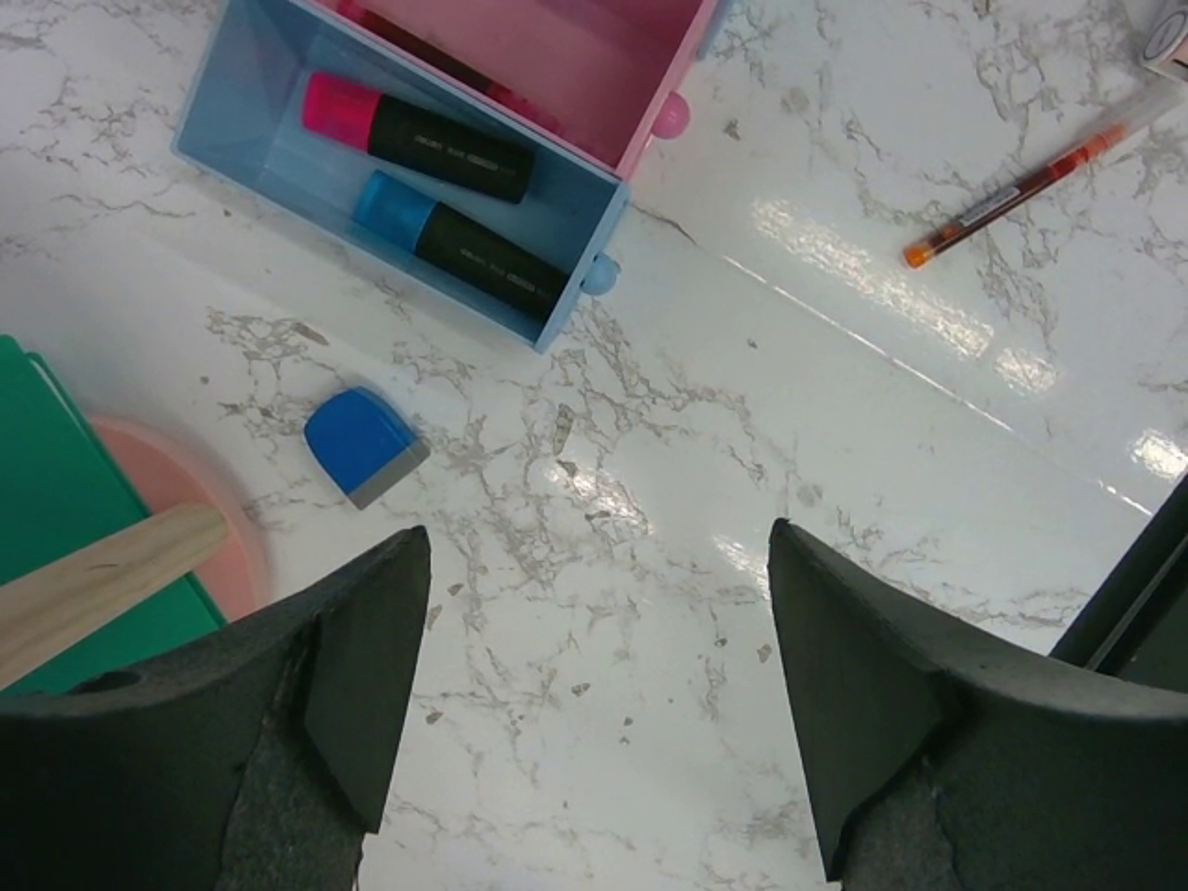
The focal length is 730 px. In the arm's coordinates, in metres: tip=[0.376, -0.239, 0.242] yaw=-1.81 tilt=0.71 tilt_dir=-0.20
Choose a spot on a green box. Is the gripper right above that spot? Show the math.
Green box: pixel (54, 502)
Spot straight below the gripper: (620, 407)
Gap right in the picture ≈ -0.275 m
Gap up in the picture ≈ -0.039 m
Picture right, in the arm's axes = (cos(yaw), sin(yaw)) = (cos(-1.81), sin(-1.81)) = (-0.237, -0.972)
Picture up, in the arm's axes = (-sin(yaw), cos(yaw)) = (0.972, -0.237)
Move = gap right × picture right + gap up × picture up = -0.275 × (-0.237, -0.972) + (-0.039) × (0.972, -0.237) = (0.027, 0.277) m
Goal = tip + move = (0.376, -0.239) + (0.027, 0.277) = (0.403, 0.038) m
Length of the move = √(0.027² + 0.277²) = 0.278 m
Lined up (within 0.02 m)? 0.278 ≥ 0.02, so no
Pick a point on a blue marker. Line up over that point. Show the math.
Blue marker: pixel (464, 238)
Spot straight below the gripper: (620, 407)
Gap right in the picture ≈ -0.072 m
Gap up in the picture ≈ 0.082 m
Picture right, in the arm's axes = (cos(yaw), sin(yaw)) = (cos(-1.81), sin(-1.81)) = (-0.237, -0.972)
Picture up, in the arm's axes = (-sin(yaw), cos(yaw)) = (0.972, -0.237)
Move = gap right × picture right + gap up × picture up = -0.072 × (-0.237, -0.972) + 0.082 × (0.972, -0.237) = (0.097, 0.051) m
Goal = tip + move = (0.376, -0.239) + (0.097, 0.051) = (0.473, -0.188) m
Length of the move = √(0.097² + 0.051²) = 0.110 m
Lined up already (within 0.02 m)? 0.110 ≥ 0.02, so no
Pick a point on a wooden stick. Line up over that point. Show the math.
Wooden stick: pixel (103, 580)
Spot straight below the gripper: (620, 407)
Gap right in the picture ≈ -0.195 m
Gap up in the picture ≈ -0.051 m
Picture right, in the arm's axes = (cos(yaw), sin(yaw)) = (cos(-1.81), sin(-1.81)) = (-0.237, -0.972)
Picture up, in the arm's axes = (-sin(yaw), cos(yaw)) = (0.972, -0.237)
Move = gap right × picture right + gap up × picture up = -0.195 × (-0.237, -0.972) + (-0.051) × (0.972, -0.237) = (-0.003, 0.202) m
Goal = tip + move = (0.376, -0.239) + (-0.003, 0.202) = (0.373, -0.037) m
Length of the move = √((-0.003)² + 0.202²) = 0.202 m
Lined up already (within 0.02 m)? 0.202 ≥ 0.02, so no
